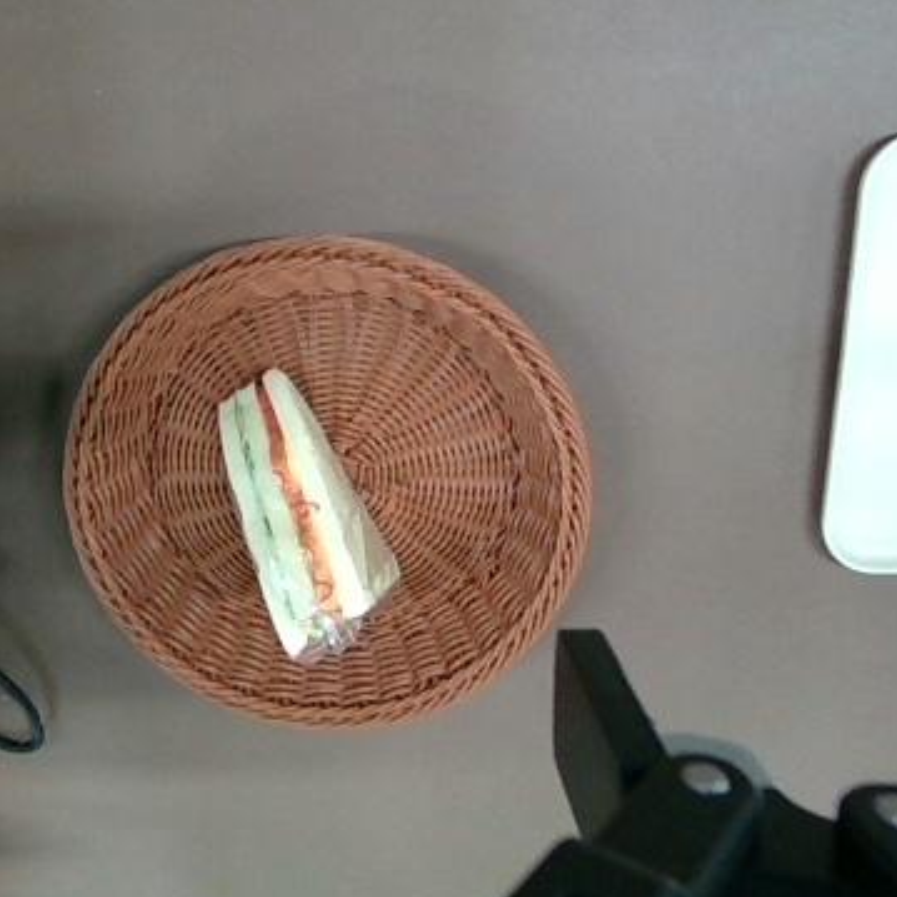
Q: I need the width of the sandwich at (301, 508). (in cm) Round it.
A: 6 centimeters
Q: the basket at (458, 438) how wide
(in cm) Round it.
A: 29 centimeters
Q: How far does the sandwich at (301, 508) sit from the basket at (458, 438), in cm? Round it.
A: 11 centimeters
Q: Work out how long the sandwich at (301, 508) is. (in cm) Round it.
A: 15 centimeters
